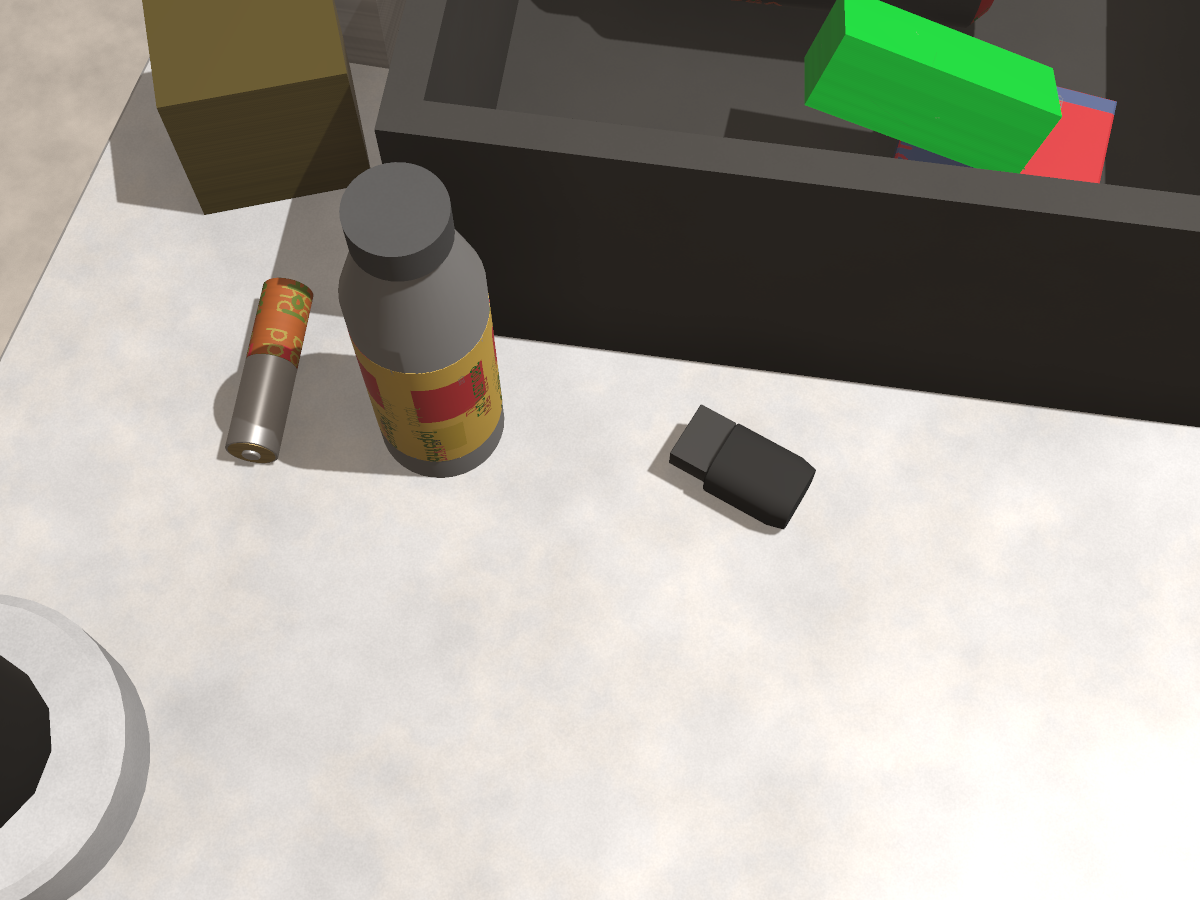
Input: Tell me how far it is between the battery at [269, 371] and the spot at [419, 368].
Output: 9.6 cm.
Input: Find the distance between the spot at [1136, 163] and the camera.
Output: 56.1 cm.
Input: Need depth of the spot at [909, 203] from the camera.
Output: 42.0 cm.
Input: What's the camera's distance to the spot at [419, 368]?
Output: 43.3 cm.
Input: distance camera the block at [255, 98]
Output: 49.9 cm.
